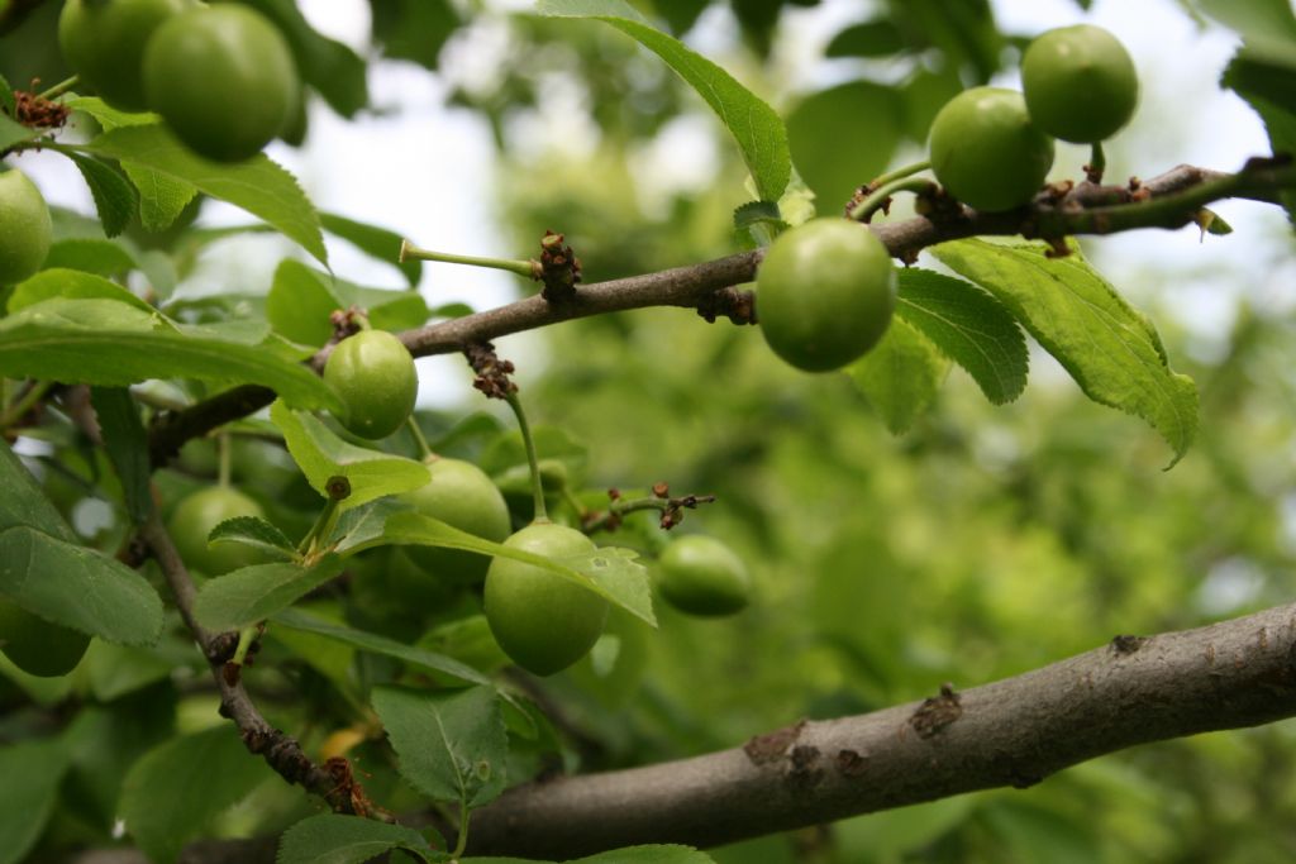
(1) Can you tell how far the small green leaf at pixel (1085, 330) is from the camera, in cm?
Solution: Roughly 31.0 cm
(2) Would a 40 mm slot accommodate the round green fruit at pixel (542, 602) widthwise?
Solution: Yes
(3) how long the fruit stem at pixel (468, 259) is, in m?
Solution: Roughly 0.023 m
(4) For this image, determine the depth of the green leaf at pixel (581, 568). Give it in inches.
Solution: Roughly 11.4 in
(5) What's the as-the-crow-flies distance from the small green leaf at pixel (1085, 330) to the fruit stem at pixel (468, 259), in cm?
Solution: Roughly 10.3 cm
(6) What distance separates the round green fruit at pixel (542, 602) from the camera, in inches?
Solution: Roughly 11.9 in
